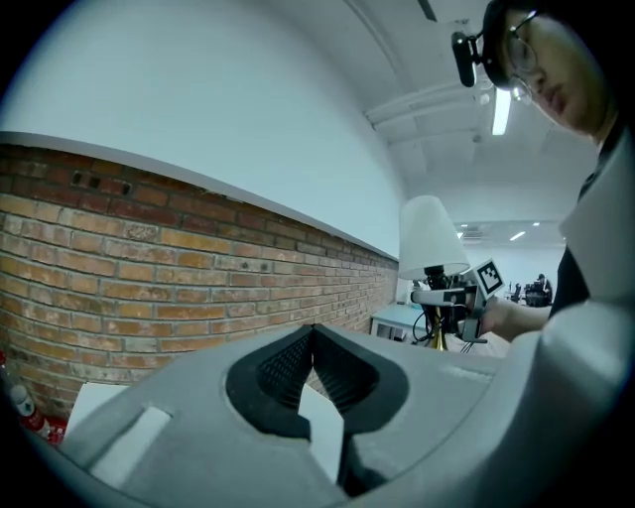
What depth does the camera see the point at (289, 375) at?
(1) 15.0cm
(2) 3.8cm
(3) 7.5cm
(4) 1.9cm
(3) 7.5cm
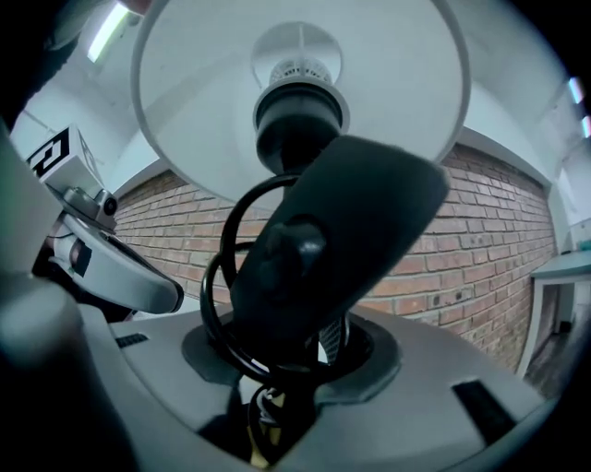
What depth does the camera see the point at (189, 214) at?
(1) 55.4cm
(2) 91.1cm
(1) 55.4cm
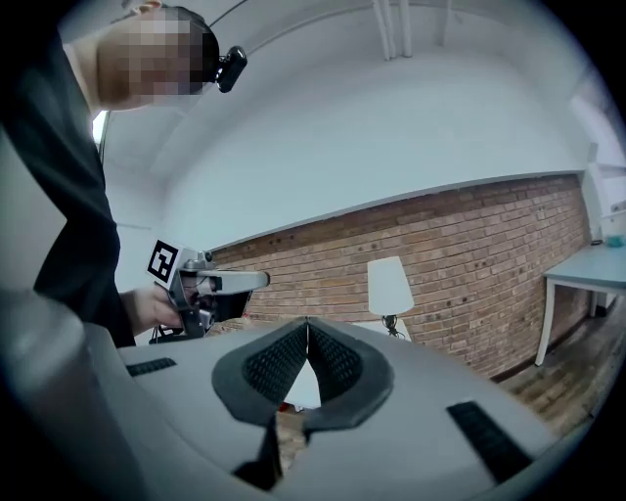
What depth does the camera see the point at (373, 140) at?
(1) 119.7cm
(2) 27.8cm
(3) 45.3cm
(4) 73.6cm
(4) 73.6cm
